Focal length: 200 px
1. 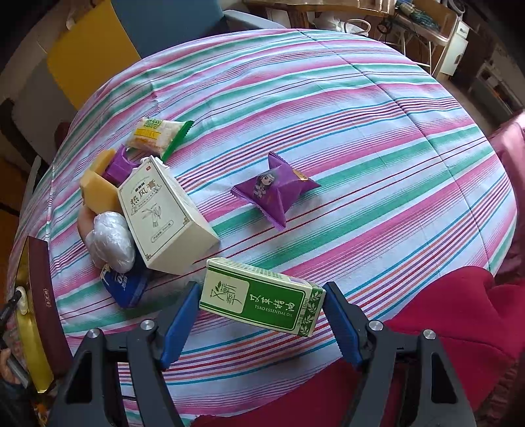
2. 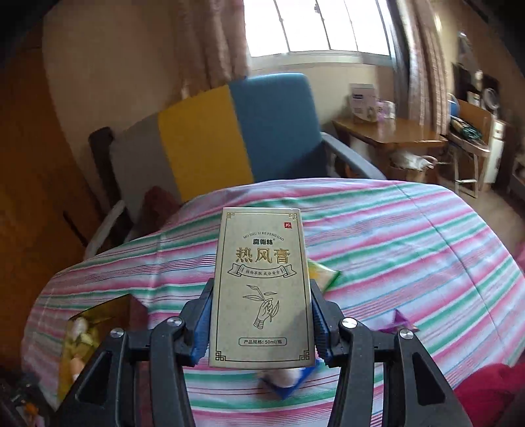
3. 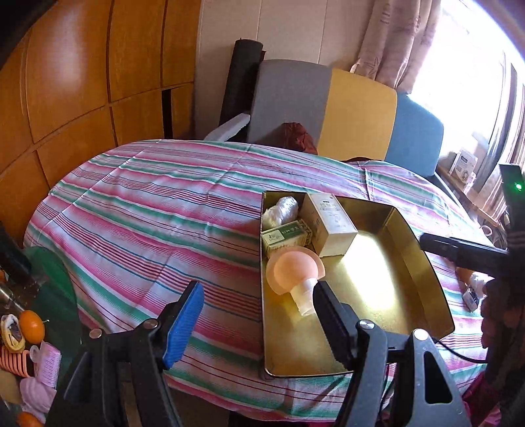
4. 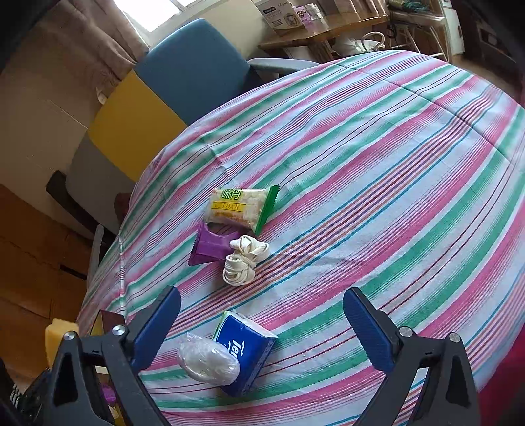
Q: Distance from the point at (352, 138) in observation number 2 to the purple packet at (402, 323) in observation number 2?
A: about 121.1 cm
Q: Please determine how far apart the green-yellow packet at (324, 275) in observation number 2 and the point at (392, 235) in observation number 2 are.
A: about 19.1 cm
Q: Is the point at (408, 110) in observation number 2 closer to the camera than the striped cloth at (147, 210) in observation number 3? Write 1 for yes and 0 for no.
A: 0
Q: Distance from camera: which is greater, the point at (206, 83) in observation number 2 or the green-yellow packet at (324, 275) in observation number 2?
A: the point at (206, 83) in observation number 2
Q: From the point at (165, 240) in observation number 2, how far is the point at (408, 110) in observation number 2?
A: about 164.7 cm
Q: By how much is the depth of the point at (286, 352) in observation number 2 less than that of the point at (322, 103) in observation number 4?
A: 18.6 cm
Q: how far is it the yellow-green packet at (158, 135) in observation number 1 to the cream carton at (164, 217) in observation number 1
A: about 14.3 cm
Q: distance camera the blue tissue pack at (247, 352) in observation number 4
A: about 14.7 cm
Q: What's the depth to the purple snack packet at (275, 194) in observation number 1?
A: about 15.0 cm
